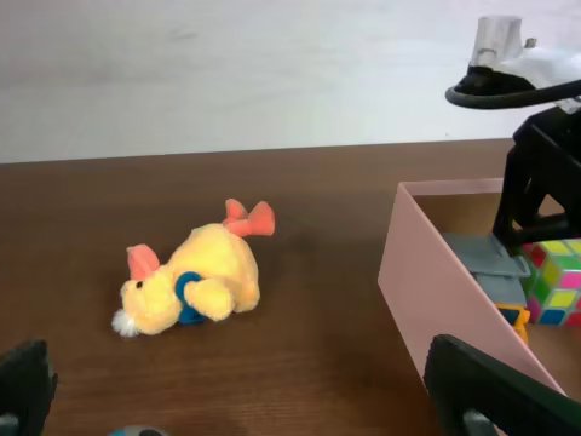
A vertical partition drawn in the image halfway between the colour cube at column 576, row 284 and the yellow plush duck at column 187, row 291 splits the picture in two. Which part holds the yellow plush duck at column 187, row 291: right or left?
left
To push the colour cube at column 576, row 284 closer to the yellow plush duck at column 187, row 291, which way in the camera image should the gripper shove it, left or right?
left
